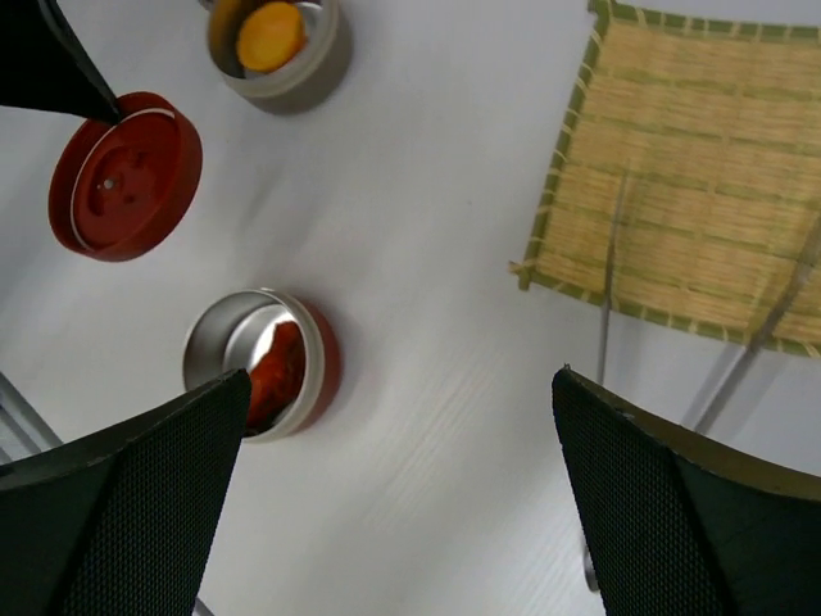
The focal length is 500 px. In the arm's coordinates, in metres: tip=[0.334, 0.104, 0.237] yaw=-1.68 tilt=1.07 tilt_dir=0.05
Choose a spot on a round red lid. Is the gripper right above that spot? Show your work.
Round red lid: at (126, 176)
Going straight down, the gripper lands at: (490, 393)
Gap right in the picture: about -0.214 m
Gap up in the picture: about 0.135 m
Picture right, in the arm's axes = (cos(yaw), sin(yaw)) = (cos(-1.68), sin(-1.68)) = (-0.109, -0.994)
Picture up, in the arm's axes = (-sin(yaw), cos(yaw)) = (0.994, -0.109)
Move = gap right * picture right + gap up * picture up = -0.214 * (-0.109, -0.994) + 0.135 * (0.994, -0.109) = (0.158, 0.198) m
New position = tip + move = (0.334, 0.104) + (0.158, 0.198) = (0.492, 0.302) m
Distance to move = sqrt(0.158^2 + 0.198^2) = 0.253 m
Lined up (within 0.02 m)? 0.253 >= 0.02, so no
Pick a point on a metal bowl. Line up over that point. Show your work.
Metal bowl: at (298, 86)
Going straight down, the gripper lands at: (490, 393)
Gap right in the picture: about -0.143 m
Gap up in the picture: about 0.243 m
Picture right, in the arm's axes = (cos(yaw), sin(yaw)) = (cos(-1.68), sin(-1.68)) = (-0.109, -0.994)
Picture up, in the arm's axes = (-sin(yaw), cos(yaw)) = (0.994, -0.109)
Move = gap right * picture right + gap up * picture up = -0.143 * (-0.109, -0.994) + 0.243 * (0.994, -0.109) = (0.257, 0.116) m
New position = tip + move = (0.334, 0.104) + (0.257, 0.116) = (0.591, 0.220) m
Distance to move = sqrt(0.257^2 + 0.116^2) = 0.282 m
Already lined up (within 0.02 m)? 0.282 >= 0.02, so no
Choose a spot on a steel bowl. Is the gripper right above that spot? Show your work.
Steel bowl: at (228, 339)
Going straight down, the gripper lands at: (490, 393)
Gap right in the picture: about -0.211 m
Gap up in the picture: about 0.044 m
Picture right, in the arm's axes = (cos(yaw), sin(yaw)) = (cos(-1.68), sin(-1.68)) = (-0.109, -0.994)
Picture up, in the arm's axes = (-sin(yaw), cos(yaw)) = (0.994, -0.109)
Move = gap right * picture right + gap up * picture up = -0.211 * (-0.109, -0.994) + 0.044 * (0.994, -0.109) = (0.067, 0.205) m
New position = tip + move = (0.334, 0.104) + (0.067, 0.205) = (0.401, 0.309) m
Distance to move = sqrt(0.067^2 + 0.205^2) = 0.216 m
Lined up (within 0.02 m)? 0.216 >= 0.02, so no
